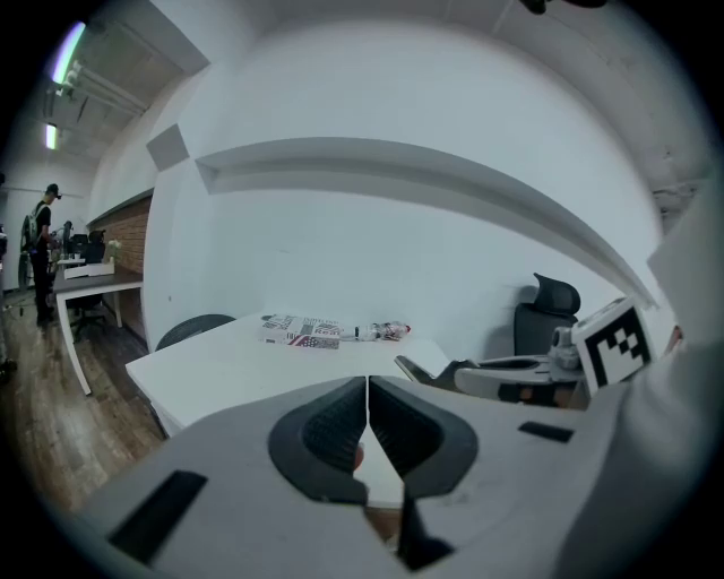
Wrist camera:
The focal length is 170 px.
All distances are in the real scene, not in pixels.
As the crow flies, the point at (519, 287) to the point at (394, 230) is 67.5 centimeters.
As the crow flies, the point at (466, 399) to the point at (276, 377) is 39.4 centimeters.
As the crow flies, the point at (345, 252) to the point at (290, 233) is 27.5 centimeters.
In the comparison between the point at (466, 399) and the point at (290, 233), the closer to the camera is the point at (466, 399).
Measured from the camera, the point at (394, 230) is 68.2 centimeters away.
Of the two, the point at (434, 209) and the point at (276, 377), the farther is the point at (434, 209).
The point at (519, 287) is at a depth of 66.0 centimeters.
